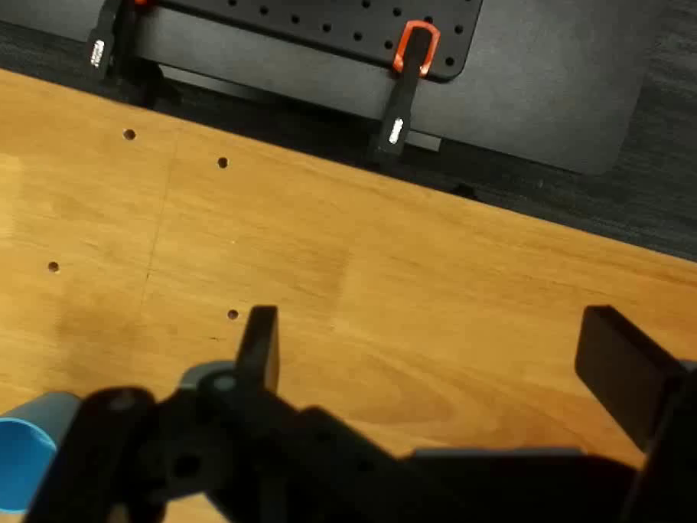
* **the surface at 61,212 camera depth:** 47.7 centimeters
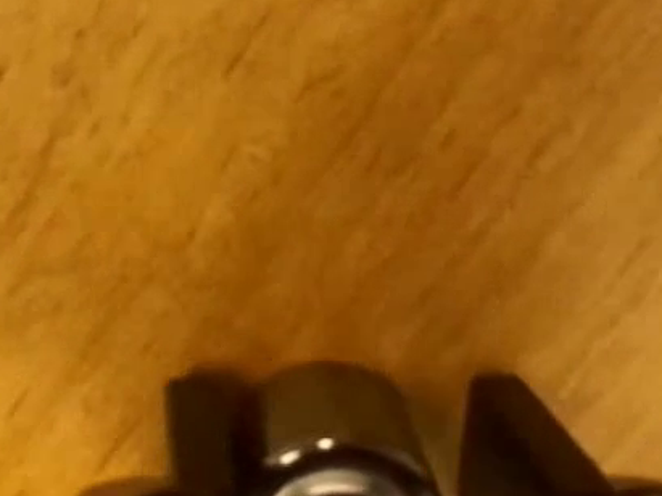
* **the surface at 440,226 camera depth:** 16.4 centimeters
